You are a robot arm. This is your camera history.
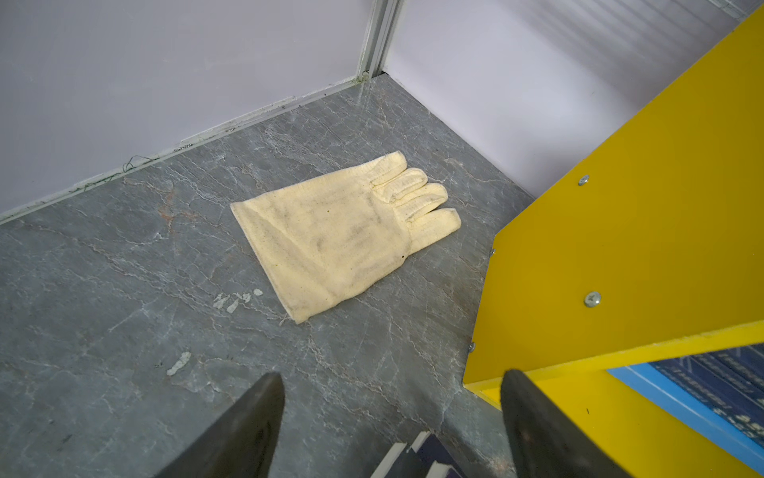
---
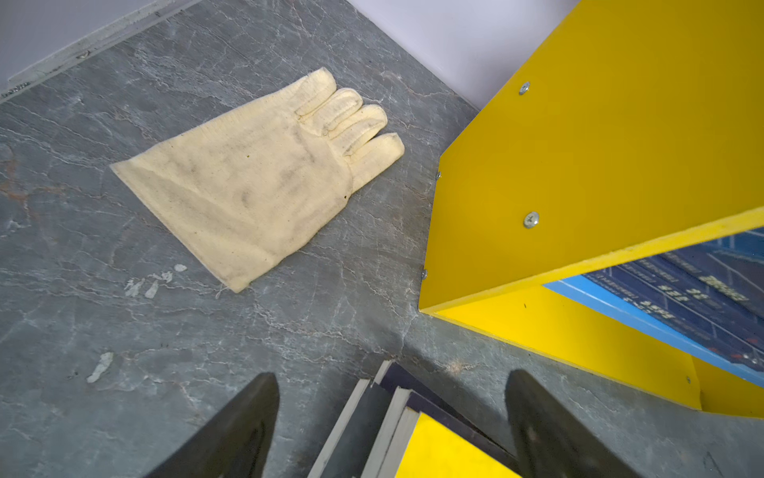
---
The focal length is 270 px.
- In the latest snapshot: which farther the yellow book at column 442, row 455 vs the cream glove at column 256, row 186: The cream glove
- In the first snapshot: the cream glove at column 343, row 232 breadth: 13.6 centimeters
